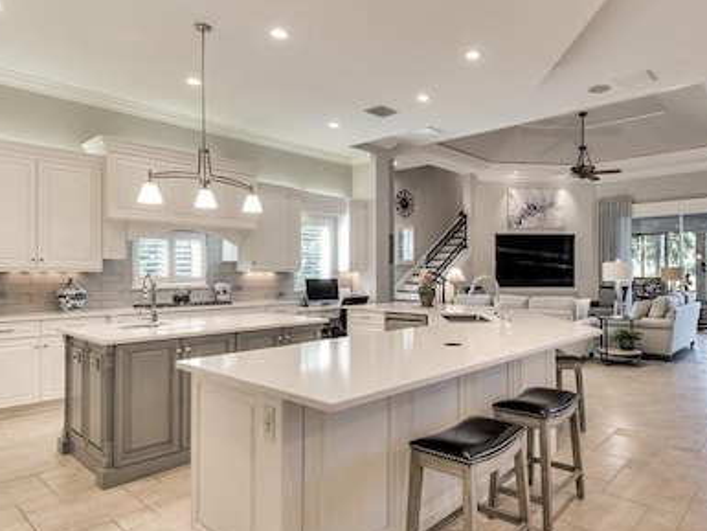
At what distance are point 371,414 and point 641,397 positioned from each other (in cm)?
390

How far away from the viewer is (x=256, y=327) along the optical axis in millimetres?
3992

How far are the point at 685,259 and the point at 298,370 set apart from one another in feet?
33.9

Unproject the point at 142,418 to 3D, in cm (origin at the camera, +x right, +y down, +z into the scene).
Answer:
(-130, 98, 345)

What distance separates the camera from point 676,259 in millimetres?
9511

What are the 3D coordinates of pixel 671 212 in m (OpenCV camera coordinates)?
(6.55, -1.10, 9.18)

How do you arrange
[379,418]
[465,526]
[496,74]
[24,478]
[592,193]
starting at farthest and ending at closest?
[592,193]
[496,74]
[24,478]
[379,418]
[465,526]

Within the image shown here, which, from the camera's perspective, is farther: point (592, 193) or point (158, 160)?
point (592, 193)

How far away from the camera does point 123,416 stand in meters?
3.37

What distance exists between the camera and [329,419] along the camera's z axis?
1988 millimetres

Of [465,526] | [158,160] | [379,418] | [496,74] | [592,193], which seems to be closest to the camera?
[465,526]

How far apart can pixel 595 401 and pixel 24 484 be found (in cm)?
459

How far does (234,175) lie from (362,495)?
194 inches

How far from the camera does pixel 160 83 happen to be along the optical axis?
5.20 meters

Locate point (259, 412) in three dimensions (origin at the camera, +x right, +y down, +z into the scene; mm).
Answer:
(-333, 559, 1967)

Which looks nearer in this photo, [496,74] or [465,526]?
[465,526]

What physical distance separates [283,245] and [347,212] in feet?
4.19

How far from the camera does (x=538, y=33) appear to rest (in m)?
3.45

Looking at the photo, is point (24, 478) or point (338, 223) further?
point (338, 223)

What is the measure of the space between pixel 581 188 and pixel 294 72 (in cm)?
762

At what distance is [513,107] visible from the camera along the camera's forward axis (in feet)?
18.3

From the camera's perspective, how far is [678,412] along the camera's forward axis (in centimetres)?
409

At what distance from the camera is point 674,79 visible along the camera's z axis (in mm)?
4553
